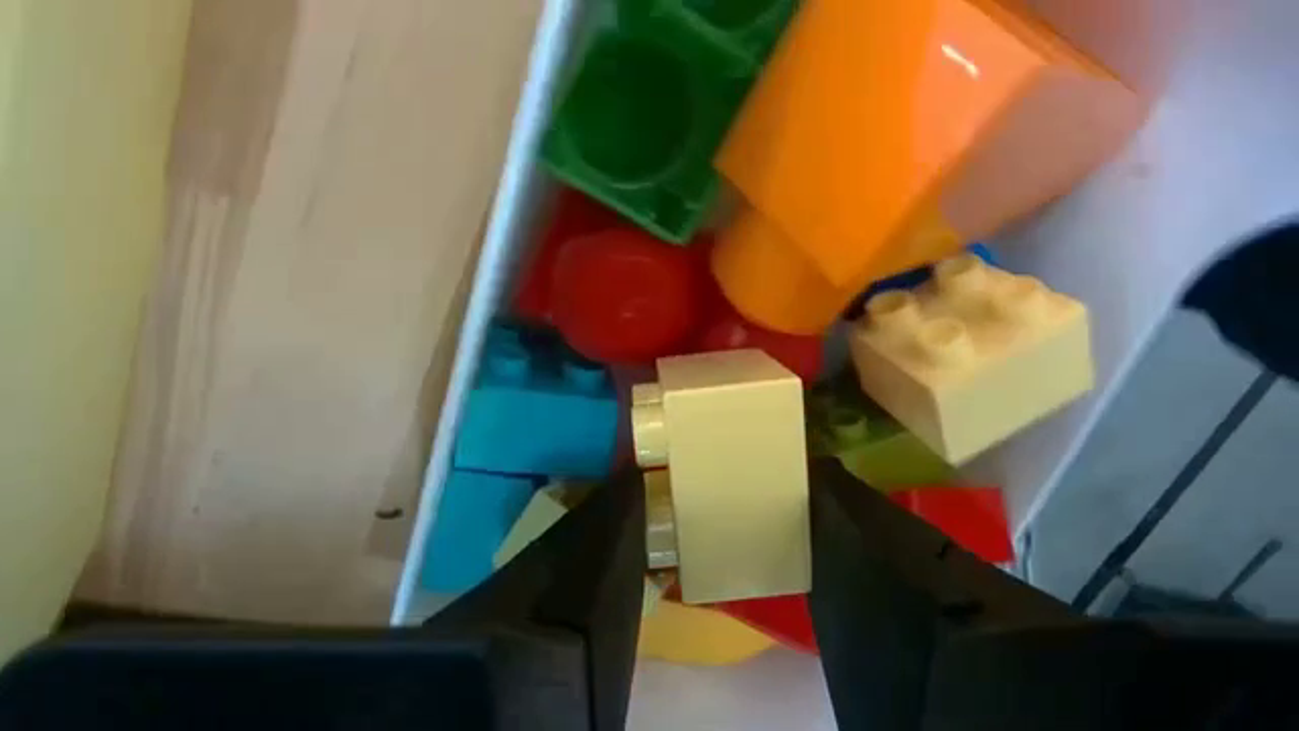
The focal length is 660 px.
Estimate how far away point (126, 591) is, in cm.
16.6
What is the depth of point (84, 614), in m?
0.17
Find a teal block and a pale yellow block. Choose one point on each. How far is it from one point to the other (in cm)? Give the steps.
Teal block: pixel (484, 498), depth ≈ 13.2 cm
Pale yellow block: pixel (971, 346), depth ≈ 11.7 cm
Gap in the image plane ≈ 9.6 cm
Depth gap = 13.2 - 11.7 = 1.5 cm
Total distance = sqrt(gap in the image plane^2 + depth gap^2) = sqrt(9.6^2 + 1.5^2) = 9.7 cm
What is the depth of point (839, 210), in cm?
9.4
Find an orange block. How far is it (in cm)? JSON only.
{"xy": [930, 118], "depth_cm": 8.3}
